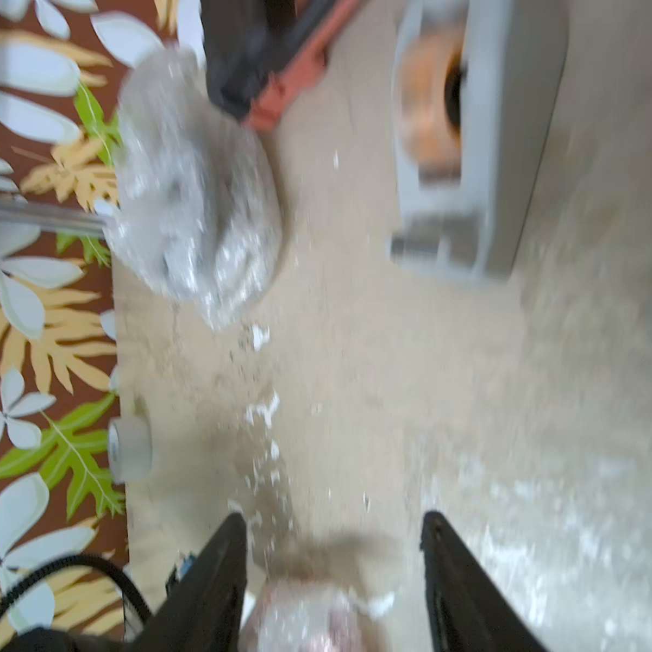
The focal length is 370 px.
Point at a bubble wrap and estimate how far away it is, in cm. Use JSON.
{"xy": [193, 232], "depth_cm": 29.7}
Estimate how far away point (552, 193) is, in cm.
16.2
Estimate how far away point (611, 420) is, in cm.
14.8
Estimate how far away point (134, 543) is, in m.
0.685
